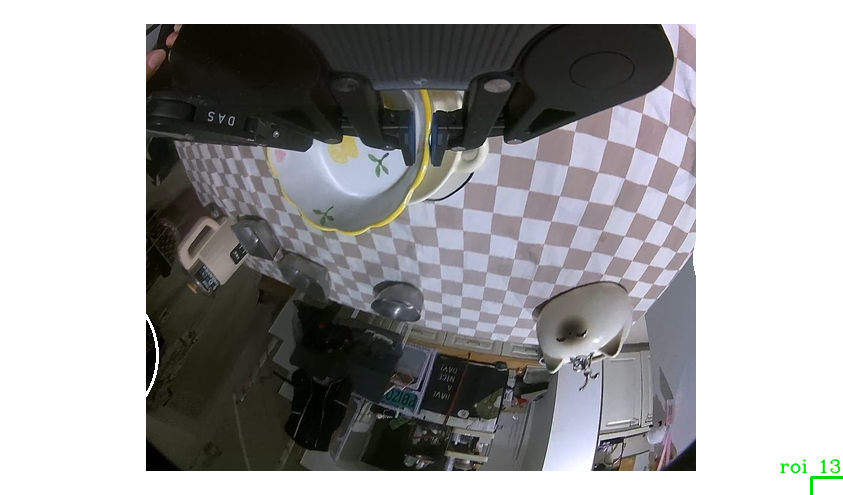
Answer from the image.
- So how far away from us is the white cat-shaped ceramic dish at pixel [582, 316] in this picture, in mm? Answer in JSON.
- {"answer_mm": 312}
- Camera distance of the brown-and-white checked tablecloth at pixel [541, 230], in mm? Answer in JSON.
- {"answer_mm": 311}
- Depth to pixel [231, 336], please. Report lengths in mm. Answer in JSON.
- {"answer_mm": 2022}
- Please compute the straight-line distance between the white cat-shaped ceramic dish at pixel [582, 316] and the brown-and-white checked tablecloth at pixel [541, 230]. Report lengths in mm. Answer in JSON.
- {"answer_mm": 156}
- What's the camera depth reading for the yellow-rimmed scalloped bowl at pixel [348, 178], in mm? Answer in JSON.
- {"answer_mm": 201}
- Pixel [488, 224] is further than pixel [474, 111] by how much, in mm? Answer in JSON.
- {"answer_mm": 259}
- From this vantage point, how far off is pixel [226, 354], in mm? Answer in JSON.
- {"answer_mm": 1869}
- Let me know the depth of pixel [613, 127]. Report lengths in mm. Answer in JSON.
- {"answer_mm": 198}
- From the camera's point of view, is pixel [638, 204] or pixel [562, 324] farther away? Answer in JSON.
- {"answer": "pixel [562, 324]"}
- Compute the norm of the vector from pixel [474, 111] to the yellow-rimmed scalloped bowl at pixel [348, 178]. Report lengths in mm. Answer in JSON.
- {"answer_mm": 148}
